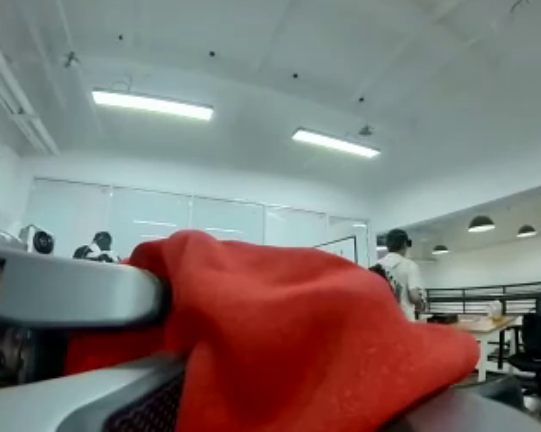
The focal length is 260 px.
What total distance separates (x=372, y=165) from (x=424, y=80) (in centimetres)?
208.6

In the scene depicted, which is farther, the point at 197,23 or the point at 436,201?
the point at 436,201

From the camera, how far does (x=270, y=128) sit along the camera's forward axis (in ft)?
13.705

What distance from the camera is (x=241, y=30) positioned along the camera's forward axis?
2610 millimetres

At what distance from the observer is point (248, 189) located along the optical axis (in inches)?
163.61

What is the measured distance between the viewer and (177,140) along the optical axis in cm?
383.2

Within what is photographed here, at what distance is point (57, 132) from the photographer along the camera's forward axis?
303.8 cm

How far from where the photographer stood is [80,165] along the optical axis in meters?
3.121

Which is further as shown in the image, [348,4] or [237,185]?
[237,185]

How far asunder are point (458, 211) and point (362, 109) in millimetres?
2120

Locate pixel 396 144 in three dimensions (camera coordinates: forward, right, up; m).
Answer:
(4.594, 2.351, 1.316)

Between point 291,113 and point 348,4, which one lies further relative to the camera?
point 291,113

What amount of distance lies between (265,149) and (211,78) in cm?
160.6

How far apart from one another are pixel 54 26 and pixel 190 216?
305.8 cm

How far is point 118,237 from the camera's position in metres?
3.167

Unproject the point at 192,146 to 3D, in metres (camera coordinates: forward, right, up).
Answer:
(3.922, -1.215, 1.117)

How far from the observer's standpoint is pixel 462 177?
11.423 ft
